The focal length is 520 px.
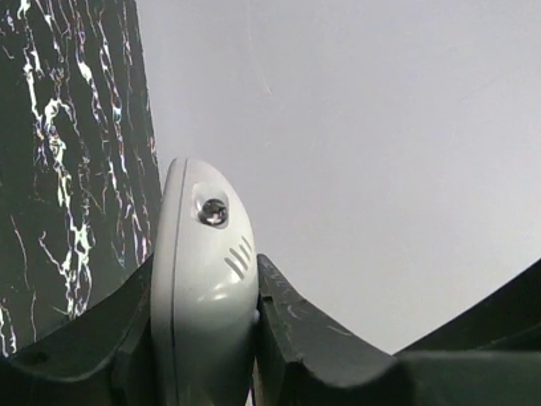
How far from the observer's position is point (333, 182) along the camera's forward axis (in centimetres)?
72.5

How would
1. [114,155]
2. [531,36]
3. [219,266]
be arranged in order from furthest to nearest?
1. [531,36]
2. [114,155]
3. [219,266]

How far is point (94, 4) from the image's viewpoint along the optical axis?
18.97 inches

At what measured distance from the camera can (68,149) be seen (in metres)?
0.415

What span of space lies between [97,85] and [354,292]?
47.6 cm

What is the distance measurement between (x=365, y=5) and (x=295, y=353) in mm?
647

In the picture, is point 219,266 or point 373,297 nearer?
point 219,266

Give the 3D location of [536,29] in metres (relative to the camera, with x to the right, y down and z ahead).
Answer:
(0.320, -0.210, 0.656)

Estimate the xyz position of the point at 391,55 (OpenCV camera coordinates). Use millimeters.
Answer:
(153, -188, 673)

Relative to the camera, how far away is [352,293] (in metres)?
0.773

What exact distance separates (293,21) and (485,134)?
0.288 m

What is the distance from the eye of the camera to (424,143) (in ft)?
2.311

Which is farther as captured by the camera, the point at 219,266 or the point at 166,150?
the point at 166,150

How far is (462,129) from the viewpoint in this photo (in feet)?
2.285

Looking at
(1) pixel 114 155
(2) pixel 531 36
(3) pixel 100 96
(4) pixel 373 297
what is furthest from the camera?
(4) pixel 373 297

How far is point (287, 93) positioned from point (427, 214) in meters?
0.254

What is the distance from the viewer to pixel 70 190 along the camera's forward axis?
0.418m

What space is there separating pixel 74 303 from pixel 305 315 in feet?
1.196

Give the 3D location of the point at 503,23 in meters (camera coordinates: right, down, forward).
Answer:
(0.282, -0.219, 0.656)

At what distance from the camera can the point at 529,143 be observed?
2.290ft

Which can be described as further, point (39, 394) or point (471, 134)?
point (471, 134)

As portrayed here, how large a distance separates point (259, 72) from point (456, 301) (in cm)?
42.9

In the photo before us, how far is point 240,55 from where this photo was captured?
0.678m
